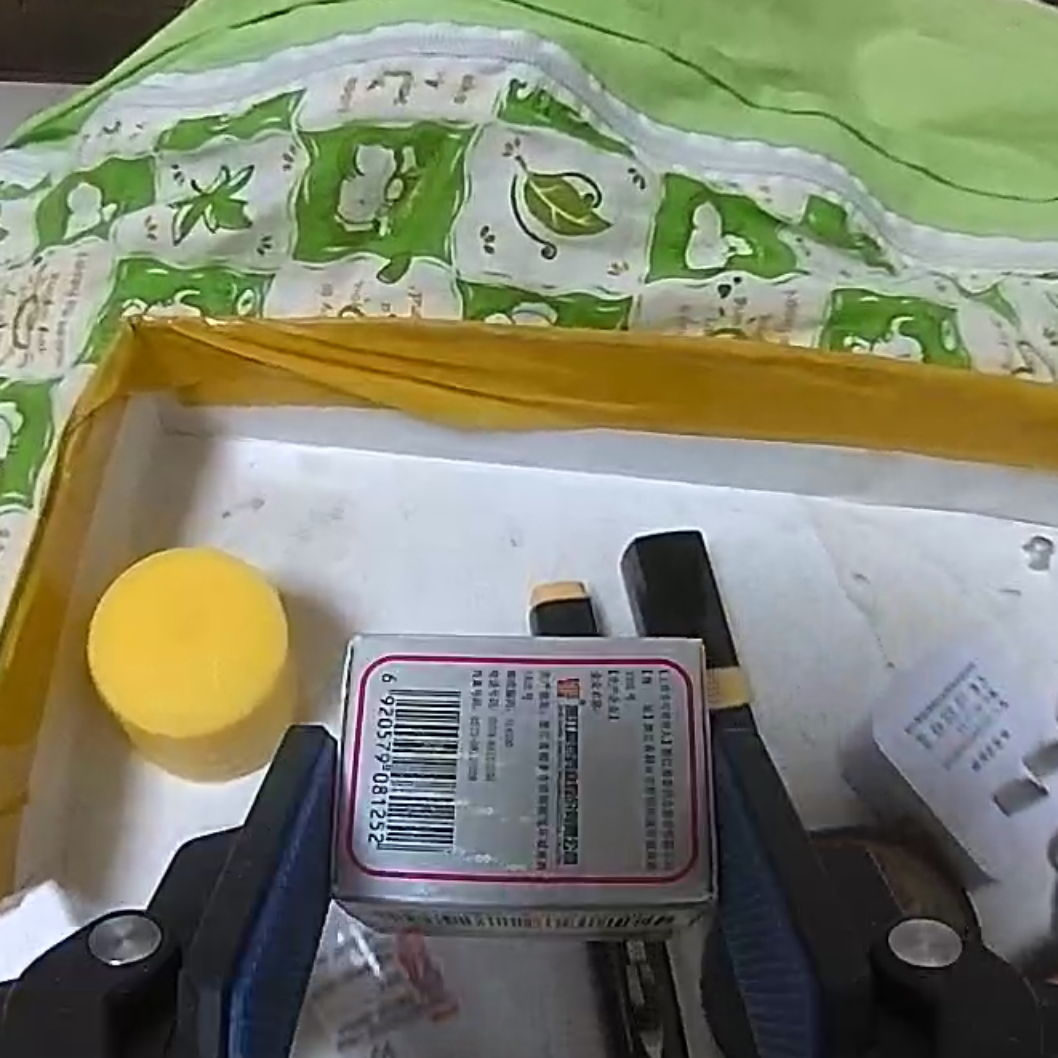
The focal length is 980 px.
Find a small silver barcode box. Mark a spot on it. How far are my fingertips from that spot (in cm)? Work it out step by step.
Where the fingertips would meet: at (517, 749), depth ≈ 13.1 cm
Small silver barcode box: at (527, 777), depth ≈ 11.3 cm
Forward = object depth - fingertip depth = 11.3 - 13.1 = -1.8 cm
Right of the fingertips ≈ 0.1 cm
Down from the fingertips ≈ -0.1 cm
Distance = sqrt(forward^2 + right^2 + down^2) = sqrt((-1.8)^2 + 0.1^2 + (-0.1)^2) = 1.8 cm
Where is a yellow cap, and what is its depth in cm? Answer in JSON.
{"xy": [191, 657], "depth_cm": 17.8}
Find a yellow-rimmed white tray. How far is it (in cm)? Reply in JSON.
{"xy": [647, 368], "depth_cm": 21.7}
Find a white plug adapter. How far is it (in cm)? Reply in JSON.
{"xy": [959, 753], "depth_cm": 19.1}
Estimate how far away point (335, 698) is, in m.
0.209
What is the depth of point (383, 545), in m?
0.229
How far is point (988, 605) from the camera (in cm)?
23.5
